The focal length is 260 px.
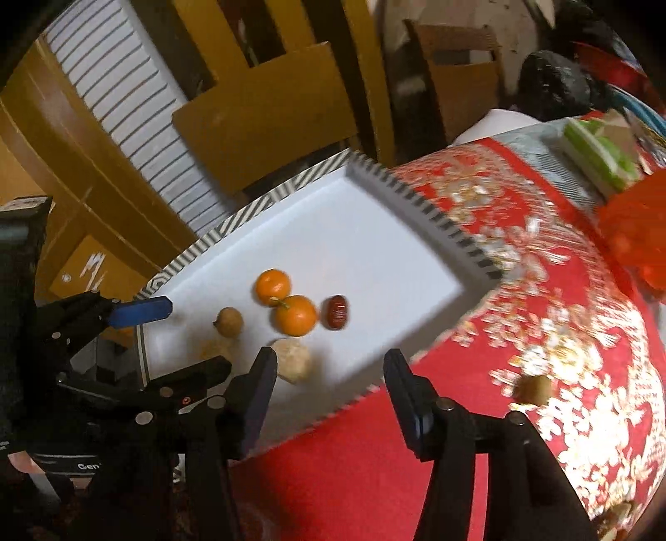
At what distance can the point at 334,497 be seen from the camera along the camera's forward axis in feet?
0.483

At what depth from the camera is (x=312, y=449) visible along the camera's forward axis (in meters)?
0.171

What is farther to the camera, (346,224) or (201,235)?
(201,235)

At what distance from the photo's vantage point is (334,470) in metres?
0.159

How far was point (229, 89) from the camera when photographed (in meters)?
0.401

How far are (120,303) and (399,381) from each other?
189 millimetres

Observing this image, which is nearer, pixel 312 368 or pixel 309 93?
pixel 312 368

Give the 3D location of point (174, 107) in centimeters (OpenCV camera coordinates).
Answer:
(-34.6, -40.3, 38.9)

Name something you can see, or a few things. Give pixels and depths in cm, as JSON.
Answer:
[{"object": "tablecloth", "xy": [541, 291], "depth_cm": 17.6}, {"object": "dark red date", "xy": [336, 312], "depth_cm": 20.2}]

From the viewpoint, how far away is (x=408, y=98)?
1.997 ft

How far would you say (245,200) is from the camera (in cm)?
60.0

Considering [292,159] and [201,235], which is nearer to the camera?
[292,159]

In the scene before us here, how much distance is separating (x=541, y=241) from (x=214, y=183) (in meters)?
0.707

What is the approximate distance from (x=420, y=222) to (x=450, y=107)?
0.590 metres

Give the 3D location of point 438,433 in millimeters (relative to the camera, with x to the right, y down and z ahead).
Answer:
(33, 44, 63)

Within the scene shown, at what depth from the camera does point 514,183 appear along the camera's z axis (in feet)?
0.775

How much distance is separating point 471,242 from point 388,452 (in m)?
0.175

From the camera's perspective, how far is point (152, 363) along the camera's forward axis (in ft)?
0.752
